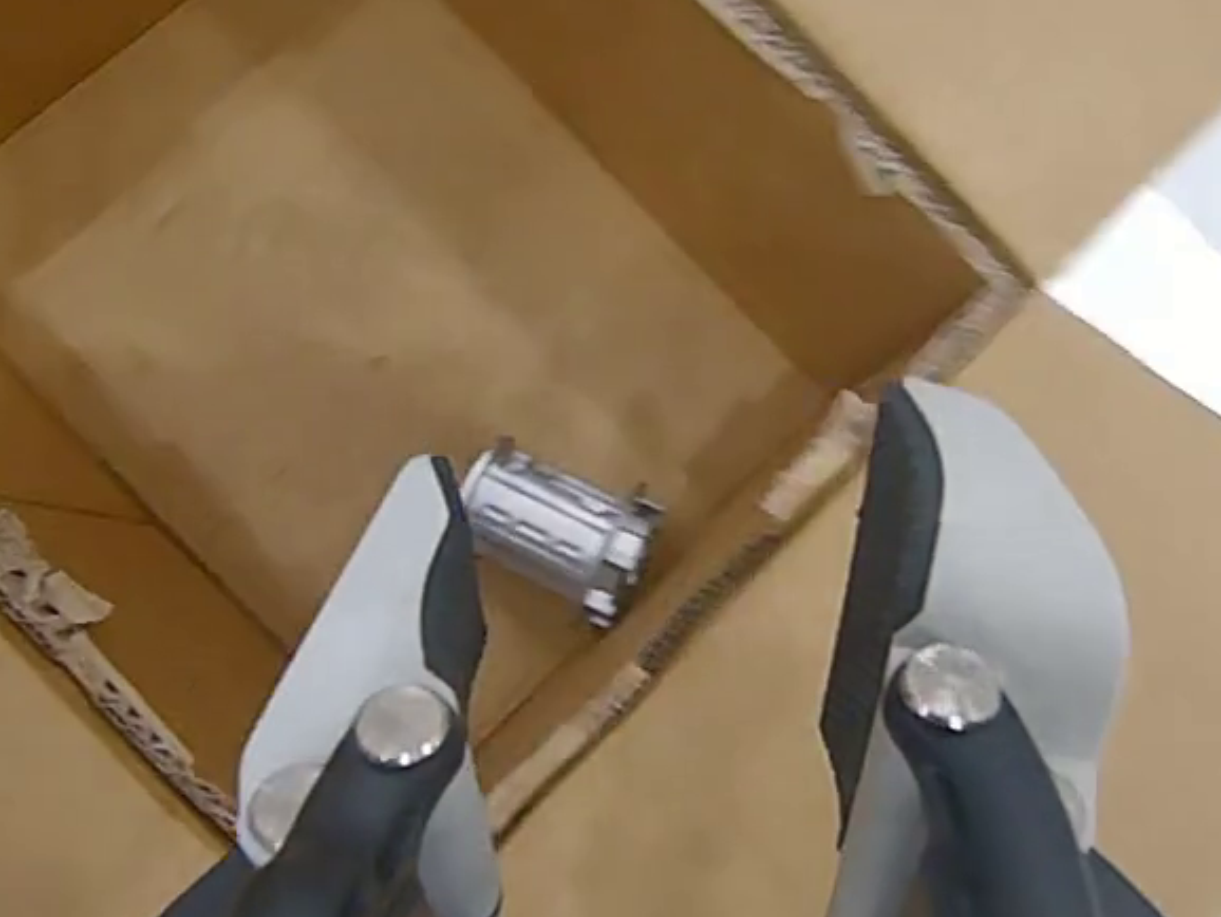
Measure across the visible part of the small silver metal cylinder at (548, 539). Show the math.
Actual size ≈ 3.8 cm
Edge pixels: (532, 582), (574, 476)
Size in the image = √((574 - 532)² + (582 - 476)²) = 114 px
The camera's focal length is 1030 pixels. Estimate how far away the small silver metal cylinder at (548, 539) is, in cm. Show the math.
Depth = focal length · actual size / size in the image = 1030 · 3.8 / 114 = 34.3 cm
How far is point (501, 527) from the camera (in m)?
0.345
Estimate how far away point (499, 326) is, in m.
0.401
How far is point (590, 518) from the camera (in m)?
0.346
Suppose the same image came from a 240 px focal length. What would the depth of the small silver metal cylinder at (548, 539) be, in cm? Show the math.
Depth = focal length · actual size / size in the image = 240 · 3.8 / 114 = 8.0 cm
